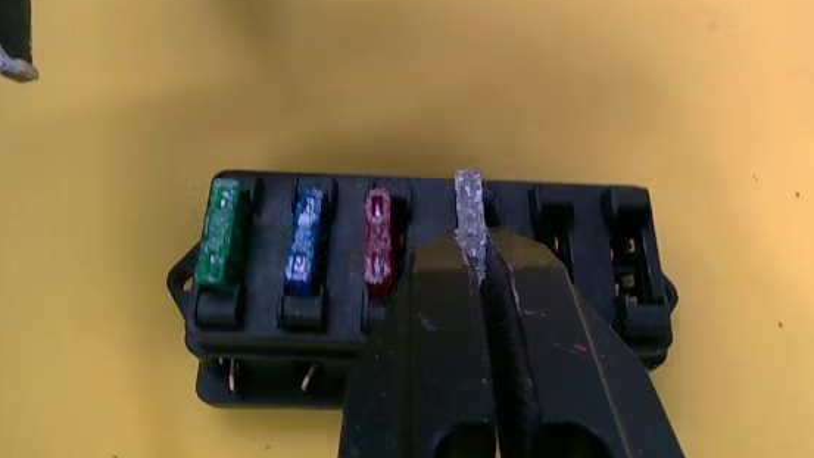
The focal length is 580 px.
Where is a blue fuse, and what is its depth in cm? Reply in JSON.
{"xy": [301, 274], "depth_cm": 10.8}
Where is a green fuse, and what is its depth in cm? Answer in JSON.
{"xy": [223, 249], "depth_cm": 11.0}
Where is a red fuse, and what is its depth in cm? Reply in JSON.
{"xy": [383, 239], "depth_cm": 11.1}
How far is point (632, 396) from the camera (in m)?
0.062
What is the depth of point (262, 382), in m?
0.115
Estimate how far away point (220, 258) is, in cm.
10.9
